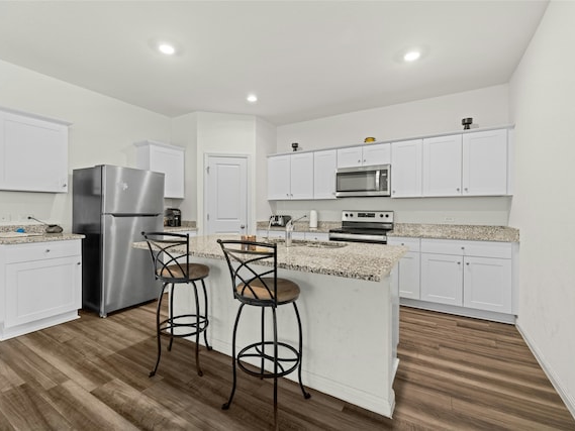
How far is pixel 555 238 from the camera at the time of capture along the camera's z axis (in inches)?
82.0

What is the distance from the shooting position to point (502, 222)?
11.7 feet

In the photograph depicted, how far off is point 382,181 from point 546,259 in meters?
2.04

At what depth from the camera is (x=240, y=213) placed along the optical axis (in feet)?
15.4

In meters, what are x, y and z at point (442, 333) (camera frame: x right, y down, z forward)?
(1.51, 1.16, 2.86)

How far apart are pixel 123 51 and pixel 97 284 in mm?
2515

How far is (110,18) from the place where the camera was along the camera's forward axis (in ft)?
7.49

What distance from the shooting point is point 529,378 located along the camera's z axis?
212cm

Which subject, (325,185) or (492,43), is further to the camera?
(325,185)

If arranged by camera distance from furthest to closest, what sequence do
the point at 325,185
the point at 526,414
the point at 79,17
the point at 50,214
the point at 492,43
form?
the point at 325,185 → the point at 50,214 → the point at 492,43 → the point at 79,17 → the point at 526,414

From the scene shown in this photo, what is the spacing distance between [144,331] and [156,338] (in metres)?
0.25

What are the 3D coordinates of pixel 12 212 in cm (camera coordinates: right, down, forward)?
(-299, -3, 297)

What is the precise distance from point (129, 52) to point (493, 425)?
13.4 ft

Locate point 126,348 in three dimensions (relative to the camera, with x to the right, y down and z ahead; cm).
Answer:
(-139, 115, 241)

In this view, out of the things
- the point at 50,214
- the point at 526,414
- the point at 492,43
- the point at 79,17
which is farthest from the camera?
the point at 50,214

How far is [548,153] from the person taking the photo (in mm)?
2254

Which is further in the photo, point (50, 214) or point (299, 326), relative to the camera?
point (50, 214)

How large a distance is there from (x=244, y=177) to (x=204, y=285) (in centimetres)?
268

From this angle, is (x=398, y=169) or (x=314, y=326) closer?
(x=314, y=326)

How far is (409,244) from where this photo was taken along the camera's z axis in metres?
3.61

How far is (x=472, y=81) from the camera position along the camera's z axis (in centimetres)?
350

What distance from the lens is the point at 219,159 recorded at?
4.60 metres

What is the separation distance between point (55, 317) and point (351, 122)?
4624 mm
